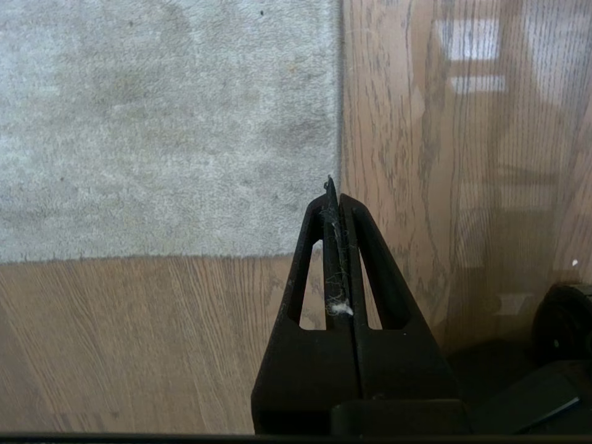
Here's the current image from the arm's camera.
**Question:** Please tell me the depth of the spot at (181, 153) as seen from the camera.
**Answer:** 46.8 cm

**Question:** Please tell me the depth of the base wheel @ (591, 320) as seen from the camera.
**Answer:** 43.8 cm

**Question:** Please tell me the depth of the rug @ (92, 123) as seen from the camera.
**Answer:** 46.2 cm

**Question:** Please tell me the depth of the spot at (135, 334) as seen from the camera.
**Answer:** 58.3 cm

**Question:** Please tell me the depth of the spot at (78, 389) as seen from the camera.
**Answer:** 62.7 cm

